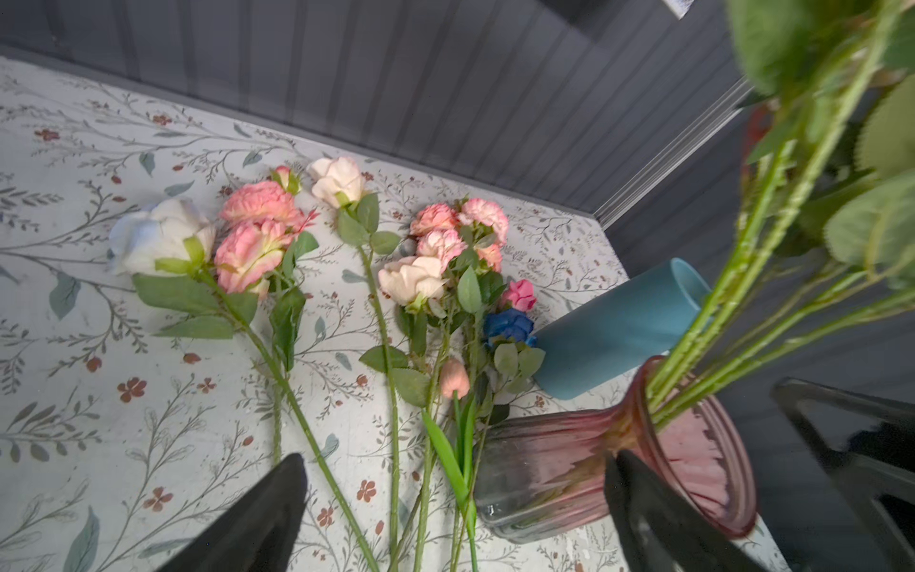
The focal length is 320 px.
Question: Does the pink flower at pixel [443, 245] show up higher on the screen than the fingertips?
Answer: Yes.

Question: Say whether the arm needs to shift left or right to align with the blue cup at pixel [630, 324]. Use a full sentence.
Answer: Relative to the gripper, the blue cup at pixel [630, 324] is on the right.

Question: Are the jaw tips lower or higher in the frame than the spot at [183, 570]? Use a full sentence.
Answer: In the frame, the jaw tips appear higher than the spot at [183, 570].

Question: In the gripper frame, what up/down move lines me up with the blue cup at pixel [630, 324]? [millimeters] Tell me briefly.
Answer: You'd move 98 mm down.

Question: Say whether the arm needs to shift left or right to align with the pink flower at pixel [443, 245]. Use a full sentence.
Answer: Relative to the gripper, the pink flower at pixel [443, 245] is on the left.

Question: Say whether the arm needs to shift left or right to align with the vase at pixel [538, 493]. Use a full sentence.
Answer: Relative to the gripper, the vase at pixel [538, 493] is on the right.

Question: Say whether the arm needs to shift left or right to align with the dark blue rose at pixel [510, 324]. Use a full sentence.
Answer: Relative to the gripper, the dark blue rose at pixel [510, 324] is on the right.

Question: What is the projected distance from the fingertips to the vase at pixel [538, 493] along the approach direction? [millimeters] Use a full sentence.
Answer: The along-axis distance from the fingertips to the vase at pixel [538, 493] works out to 97 mm.

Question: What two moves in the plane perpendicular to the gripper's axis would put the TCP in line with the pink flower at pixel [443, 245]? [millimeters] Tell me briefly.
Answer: The gripper should go 17 mm left and 52 mm down.

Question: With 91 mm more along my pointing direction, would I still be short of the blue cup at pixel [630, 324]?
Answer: yes

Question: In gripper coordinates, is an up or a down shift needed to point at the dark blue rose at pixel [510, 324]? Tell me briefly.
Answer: Move down.

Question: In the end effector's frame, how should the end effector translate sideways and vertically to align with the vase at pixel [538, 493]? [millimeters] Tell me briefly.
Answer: The gripper should go 65 mm right and 168 mm down.

